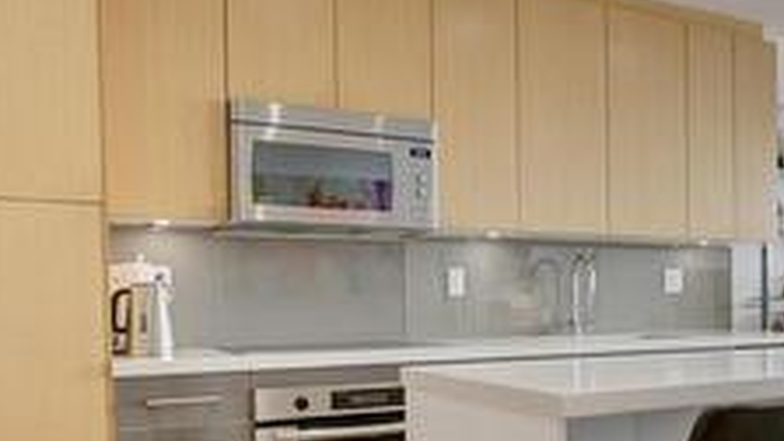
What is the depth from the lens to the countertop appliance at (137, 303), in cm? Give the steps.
Edge pixels: (138, 259), (142, 358)
Physical size across the line of sight ≈ 32.8 cm
Size in the image = √((142 - 138)² + (358 - 259)²) = 99 px
Focal length ≈ 880 px
Depth = focal length · physical size / size in the image = 880 · 32.8 / 99 = 291.6 cm
